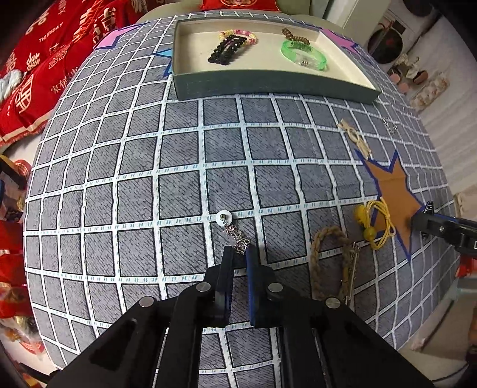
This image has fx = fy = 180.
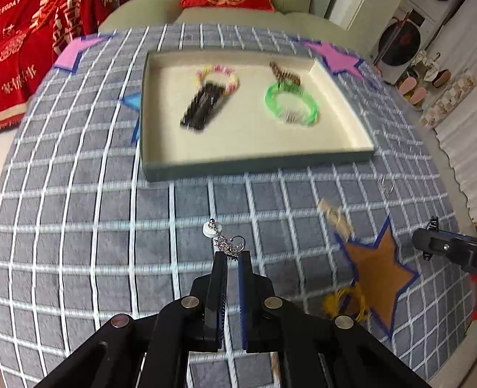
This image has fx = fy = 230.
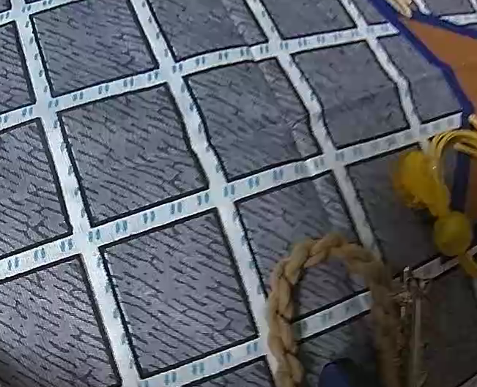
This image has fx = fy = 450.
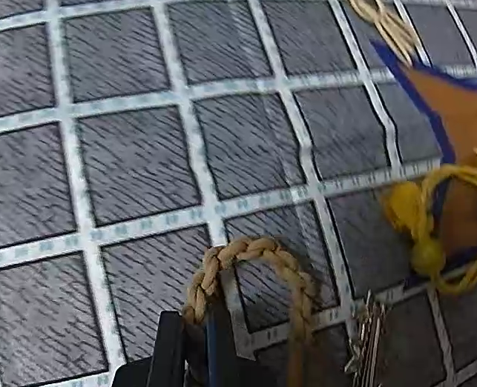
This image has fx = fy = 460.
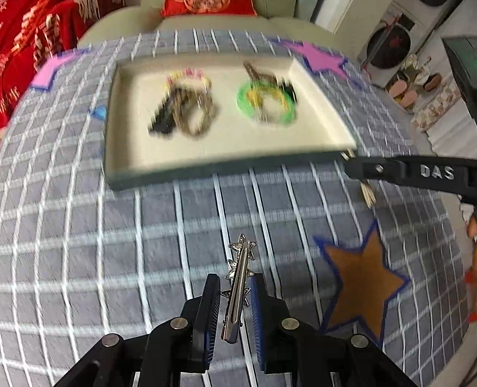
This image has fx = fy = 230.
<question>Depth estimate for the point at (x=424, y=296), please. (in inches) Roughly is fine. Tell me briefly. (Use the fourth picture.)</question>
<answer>That's 6 in.</answer>
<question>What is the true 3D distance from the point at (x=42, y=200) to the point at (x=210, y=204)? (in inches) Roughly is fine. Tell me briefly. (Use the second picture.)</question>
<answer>I get 8 in.</answer>
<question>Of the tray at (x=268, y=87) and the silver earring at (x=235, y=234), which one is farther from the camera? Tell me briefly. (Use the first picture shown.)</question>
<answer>the tray</answer>
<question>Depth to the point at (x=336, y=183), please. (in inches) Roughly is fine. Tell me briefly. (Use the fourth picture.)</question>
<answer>6 in from the camera.</answer>
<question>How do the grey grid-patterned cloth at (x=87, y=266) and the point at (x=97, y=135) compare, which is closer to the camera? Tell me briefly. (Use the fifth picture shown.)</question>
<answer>That's the grey grid-patterned cloth at (x=87, y=266).</answer>
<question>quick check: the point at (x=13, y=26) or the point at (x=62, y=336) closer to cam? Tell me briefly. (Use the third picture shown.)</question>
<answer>Pretty sure it's the point at (x=62, y=336).</answer>
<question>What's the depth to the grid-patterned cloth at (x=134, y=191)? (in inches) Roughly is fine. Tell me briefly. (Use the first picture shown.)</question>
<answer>Roughly 5 in.</answer>
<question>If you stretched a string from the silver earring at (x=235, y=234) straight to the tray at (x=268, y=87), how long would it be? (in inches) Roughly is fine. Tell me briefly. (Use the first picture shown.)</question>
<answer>6 in or so.</answer>
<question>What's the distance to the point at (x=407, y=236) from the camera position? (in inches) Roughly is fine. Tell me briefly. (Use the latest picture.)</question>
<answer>Roughly 10 in from the viewpoint.</answer>
